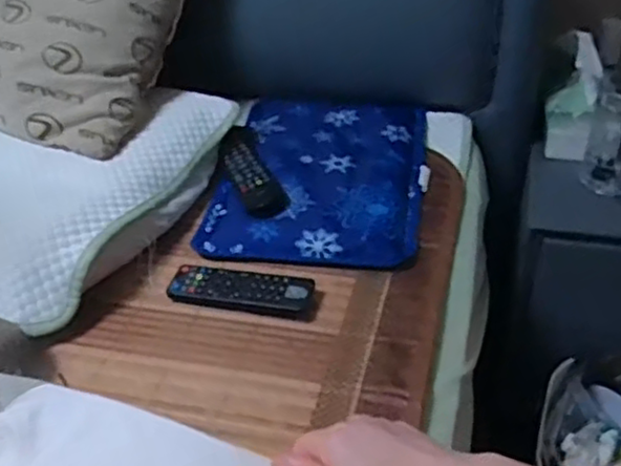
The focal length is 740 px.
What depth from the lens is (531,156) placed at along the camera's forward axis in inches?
41.82

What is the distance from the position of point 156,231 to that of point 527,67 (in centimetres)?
55.7

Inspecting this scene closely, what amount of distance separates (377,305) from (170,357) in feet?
0.695

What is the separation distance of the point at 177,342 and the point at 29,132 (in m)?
0.355

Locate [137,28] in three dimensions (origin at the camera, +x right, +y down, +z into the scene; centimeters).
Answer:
(-21.1, -24.8, 90.4)

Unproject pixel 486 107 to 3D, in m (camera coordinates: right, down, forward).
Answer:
(0.244, -0.174, 1.045)

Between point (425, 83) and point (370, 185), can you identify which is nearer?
point (370, 185)

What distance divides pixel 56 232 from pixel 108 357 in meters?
0.144

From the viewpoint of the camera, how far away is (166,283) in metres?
0.790

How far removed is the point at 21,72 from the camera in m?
0.890

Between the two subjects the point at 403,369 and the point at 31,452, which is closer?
the point at 31,452

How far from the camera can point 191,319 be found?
2.440 ft

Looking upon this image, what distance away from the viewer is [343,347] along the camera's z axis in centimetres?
69.9

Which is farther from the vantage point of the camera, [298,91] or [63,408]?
[298,91]

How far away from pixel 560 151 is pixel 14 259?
0.745 metres

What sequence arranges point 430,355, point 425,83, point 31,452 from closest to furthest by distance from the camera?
point 31,452, point 430,355, point 425,83

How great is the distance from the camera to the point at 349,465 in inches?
17.48

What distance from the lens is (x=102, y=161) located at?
0.870 m

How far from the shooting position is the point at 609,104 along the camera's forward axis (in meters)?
0.936

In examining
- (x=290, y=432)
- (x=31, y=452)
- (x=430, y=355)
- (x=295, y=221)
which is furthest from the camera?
(x=295, y=221)

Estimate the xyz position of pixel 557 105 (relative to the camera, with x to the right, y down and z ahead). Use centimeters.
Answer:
(34.7, -17.9, 106.0)

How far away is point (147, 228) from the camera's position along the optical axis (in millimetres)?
793

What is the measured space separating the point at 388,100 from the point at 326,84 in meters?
0.093
